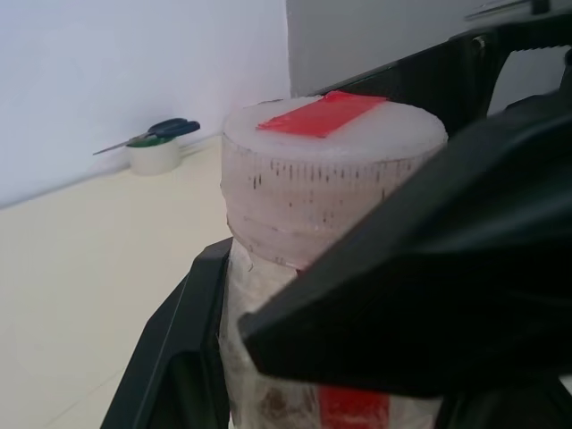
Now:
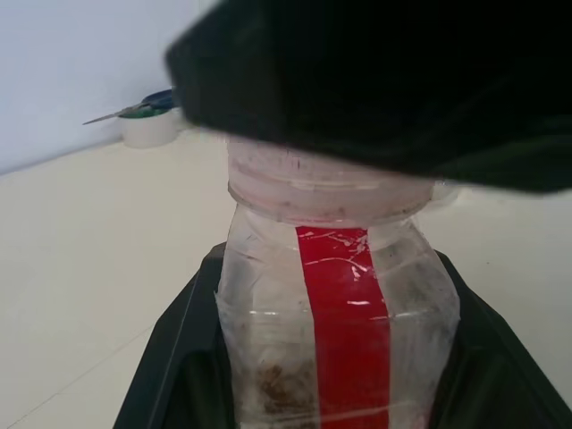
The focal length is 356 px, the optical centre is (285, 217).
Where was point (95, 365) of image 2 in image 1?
[111, 376]
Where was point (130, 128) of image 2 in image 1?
[137, 156]
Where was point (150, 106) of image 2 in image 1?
[156, 135]
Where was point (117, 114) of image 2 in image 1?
[125, 144]
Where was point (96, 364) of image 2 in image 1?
[112, 375]
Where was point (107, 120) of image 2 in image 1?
[115, 149]
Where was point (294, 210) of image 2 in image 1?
moved
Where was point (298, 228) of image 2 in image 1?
moved
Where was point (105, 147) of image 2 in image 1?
[113, 174]
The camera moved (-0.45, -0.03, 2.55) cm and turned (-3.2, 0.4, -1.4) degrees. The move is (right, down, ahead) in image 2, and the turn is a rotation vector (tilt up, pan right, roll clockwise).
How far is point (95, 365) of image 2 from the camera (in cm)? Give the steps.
Match in image 1: (111, 376)
Lens distortion: small
With the camera's turn undone = (111, 376) rotated by (3.2, -0.4, 1.4) degrees = (108, 349)
Shift in y = 349 - 365 = -16 px
Pixels from centre = 349 - 217 = 132 px
Depth = (focal length * move down - pixels from centre * move ahead) / shift = (356 * (-0.03) - 132 * 2.55) / (-16) = (-10.68 - 336.6) / (-16) = -347.28 / (-16) = 21.7 cm
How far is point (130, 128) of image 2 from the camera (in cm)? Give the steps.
Match in image 1: (137, 156)
Lens distortion: small
With the camera's turn undone = (137, 156) rotated by (3.2, -0.4, 1.4) degrees = (134, 131)
Shift in x = 134 - 130 = 4 px, too small to triangulate
Depth by eye ≈ 53.0 cm
